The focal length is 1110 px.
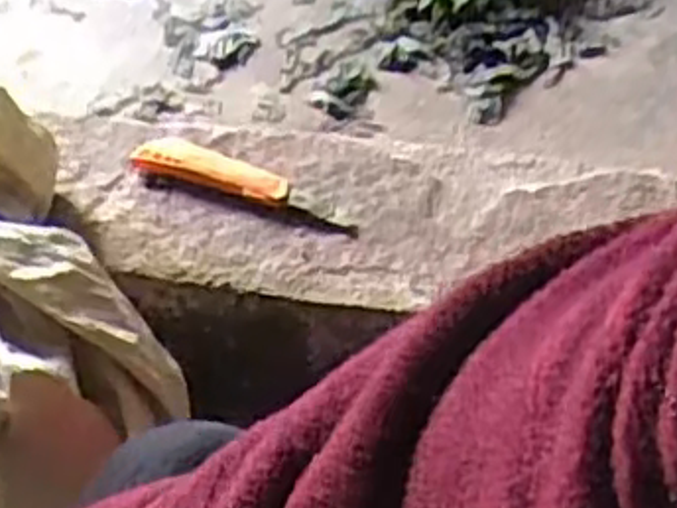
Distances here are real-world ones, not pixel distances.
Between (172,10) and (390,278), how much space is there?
3.047 feet

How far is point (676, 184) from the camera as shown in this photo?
0.94m

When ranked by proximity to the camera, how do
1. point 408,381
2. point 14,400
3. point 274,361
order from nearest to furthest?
point 408,381, point 14,400, point 274,361

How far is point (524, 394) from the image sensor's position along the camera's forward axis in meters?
0.25

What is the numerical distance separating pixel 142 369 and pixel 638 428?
61.3 centimetres

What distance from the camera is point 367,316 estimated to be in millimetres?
869

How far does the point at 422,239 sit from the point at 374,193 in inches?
2.56

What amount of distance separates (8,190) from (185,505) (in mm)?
639

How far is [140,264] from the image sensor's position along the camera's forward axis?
893mm

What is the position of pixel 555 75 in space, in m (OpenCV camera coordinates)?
(0.267, -0.219, 1.435)

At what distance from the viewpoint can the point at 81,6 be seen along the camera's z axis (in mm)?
1745

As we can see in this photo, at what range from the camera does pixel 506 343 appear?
274 mm

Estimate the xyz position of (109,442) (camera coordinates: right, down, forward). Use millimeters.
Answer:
(-164, 135, 780)

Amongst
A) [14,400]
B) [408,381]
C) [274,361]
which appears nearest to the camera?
[408,381]

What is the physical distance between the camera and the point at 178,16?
1647mm

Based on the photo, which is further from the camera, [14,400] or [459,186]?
[459,186]

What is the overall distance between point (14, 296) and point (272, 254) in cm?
21.2

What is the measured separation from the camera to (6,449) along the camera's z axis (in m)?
0.76

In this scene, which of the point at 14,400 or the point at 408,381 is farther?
the point at 14,400

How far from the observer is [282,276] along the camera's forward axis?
0.89 meters

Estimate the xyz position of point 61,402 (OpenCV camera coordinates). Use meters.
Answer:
(-0.194, 0.104, 0.761)

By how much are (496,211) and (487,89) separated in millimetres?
528
